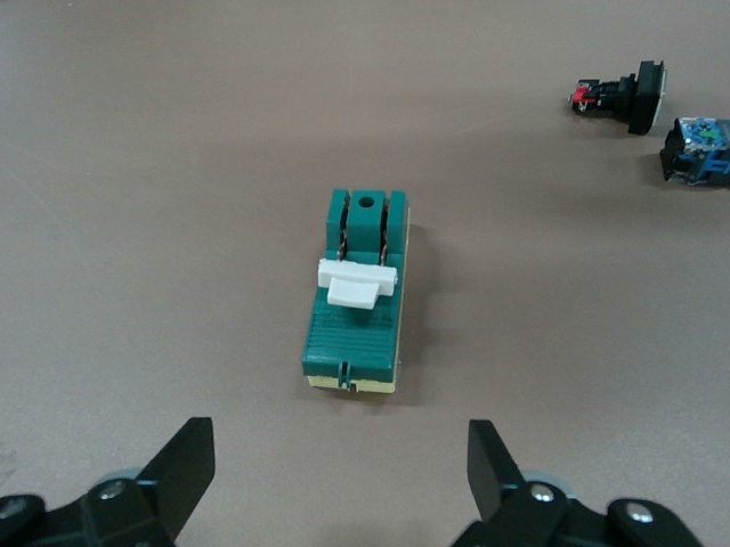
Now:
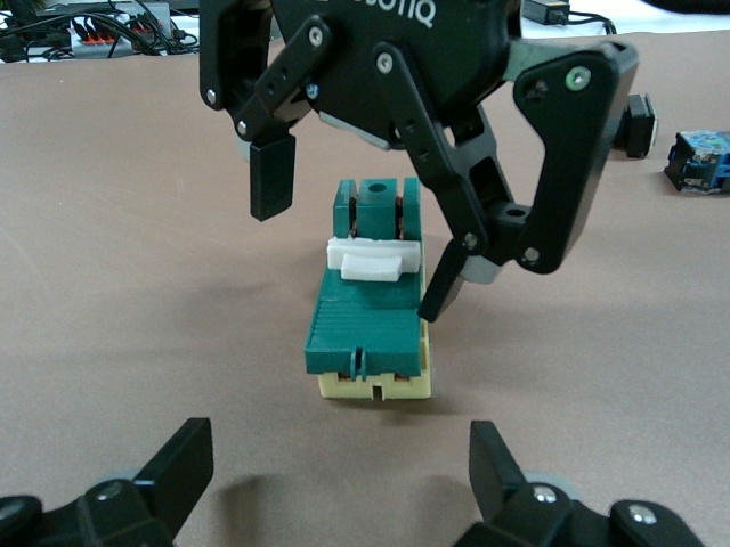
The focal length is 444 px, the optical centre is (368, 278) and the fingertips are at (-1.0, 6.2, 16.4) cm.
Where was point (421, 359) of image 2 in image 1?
[394, 369]
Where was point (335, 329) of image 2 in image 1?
[326, 342]
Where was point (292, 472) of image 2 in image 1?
[287, 465]
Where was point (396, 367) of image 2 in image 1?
[374, 376]
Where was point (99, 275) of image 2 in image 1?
[126, 255]
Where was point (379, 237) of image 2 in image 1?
[363, 258]
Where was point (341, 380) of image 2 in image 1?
[328, 377]
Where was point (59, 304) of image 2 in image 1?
[96, 285]
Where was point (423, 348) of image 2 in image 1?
[397, 359]
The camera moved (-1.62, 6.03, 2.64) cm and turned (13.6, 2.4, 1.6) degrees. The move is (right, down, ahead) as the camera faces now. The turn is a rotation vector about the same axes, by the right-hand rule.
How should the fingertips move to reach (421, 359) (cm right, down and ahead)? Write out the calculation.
Match in image 1: (394, 369)
Lens distortion: small
With the camera's turn undone = (394, 369) rotated by (-13.6, -2.4, -1.6) degrees = (381, 486)
Shift in y = 486 − 359 = 127 px
Pixels from centre = 486 − 278 = 208 px
Depth = (focal length × move down − pixels from centre × move ahead) / shift = (444 × 6.03 − 208 × 2.64) / 127 = (2677.32 − 549.12) / 127 = 2128.2 / 127 = 16.8 cm
Right of the camera = (x − centre x) × depth / focal length = (421 − 368) × 16.8 / 444 = 2.0 cm
Down from the camera = (y − centre y) × depth / focal length = (359 − 278) × 16.8 / 444 = 3.1 cm
From the fingertips = (right, down, depth) − fingertips = (2.0, 3.1, 16.8) − (-1.0, 6.2, 16.4) = (3.0, -3.1, 0.4) cm
If I closed now, would that point be between the fingertips? no
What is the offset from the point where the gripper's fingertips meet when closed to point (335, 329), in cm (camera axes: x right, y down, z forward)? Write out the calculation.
Match in image 1: (326, 342)
Lens distortion: small
With the camera's turn undone = (326, 342) rotated by (-13.6, -2.4, -1.6) degrees = (307, 458)
Shift in y = 458 − 329 = 129 px
Pixels from centre = 458 − 278 = 180 px
Depth = (focal length × move down − pixels from centre × move ahead) / shift = (444 × 6.03 − 180 × 2.64) / 129 = (2677.32 − 475.2) / 129 = 2202.12 / 129 = 17.1 cm
Right of the camera = (x − centre x) × depth / focal length = (335 − 368) × 17.1 / 444 = -1.3 cm
Down from the camera = (y − centre y) × depth / focal length = (329 − 278) × 17.1 / 444 = 2.0 cm
From the fingertips = (right, down, depth) − fingertips = (-1.3, 2.0, 17.1) − (-1.0, 6.2, 16.4) = (-0.3, -4.2, 0.7) cm
If I closed now, would that point be between the fingertips? no
